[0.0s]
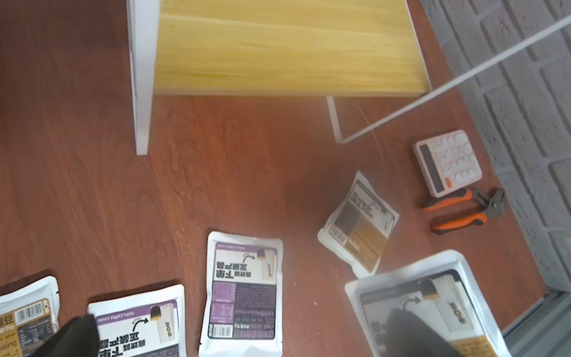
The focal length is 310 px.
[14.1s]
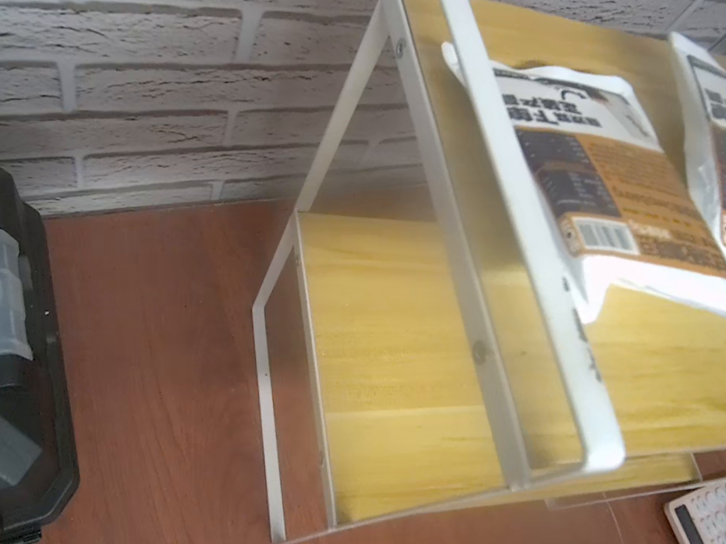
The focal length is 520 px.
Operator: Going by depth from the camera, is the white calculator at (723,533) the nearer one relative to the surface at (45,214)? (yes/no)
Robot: No
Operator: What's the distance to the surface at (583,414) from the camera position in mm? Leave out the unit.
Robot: 139
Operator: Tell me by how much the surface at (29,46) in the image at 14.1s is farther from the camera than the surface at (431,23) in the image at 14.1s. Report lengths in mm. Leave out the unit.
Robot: 111
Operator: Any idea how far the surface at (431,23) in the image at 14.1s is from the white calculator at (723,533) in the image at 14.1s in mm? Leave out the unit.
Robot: 618
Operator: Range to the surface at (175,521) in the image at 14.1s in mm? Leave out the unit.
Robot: 399
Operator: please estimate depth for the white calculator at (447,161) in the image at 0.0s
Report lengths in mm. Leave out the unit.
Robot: 554
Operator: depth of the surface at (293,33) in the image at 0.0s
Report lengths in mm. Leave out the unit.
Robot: 270
